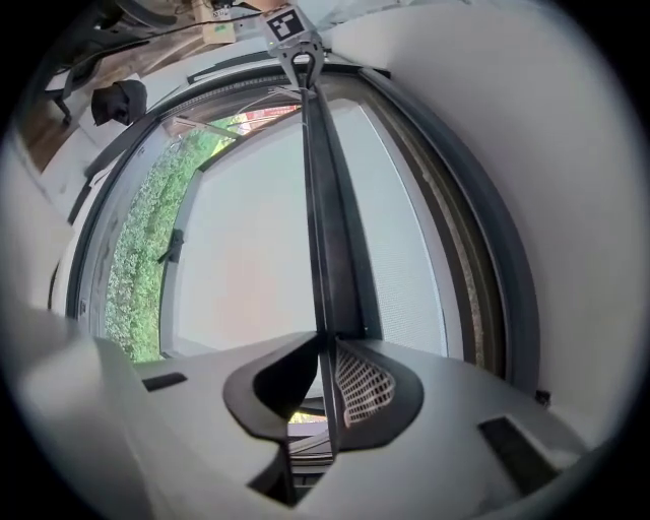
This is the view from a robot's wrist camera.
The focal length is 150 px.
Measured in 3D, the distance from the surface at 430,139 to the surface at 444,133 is 1 in.
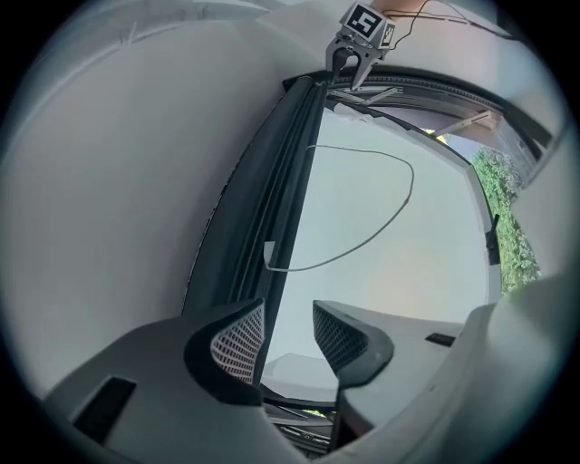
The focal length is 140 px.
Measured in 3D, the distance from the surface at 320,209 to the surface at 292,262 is 5 in.
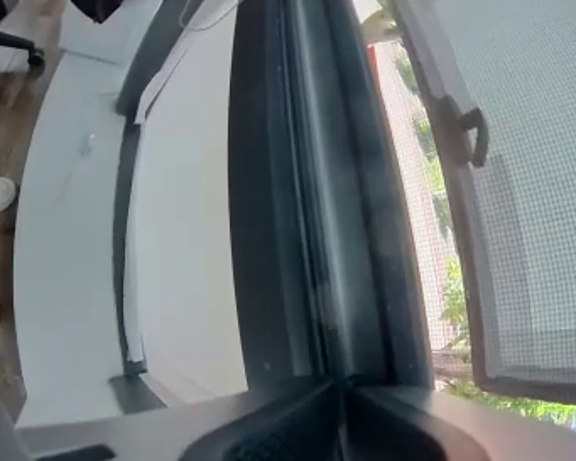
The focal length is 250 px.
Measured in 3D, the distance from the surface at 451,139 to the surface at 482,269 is 8 in.
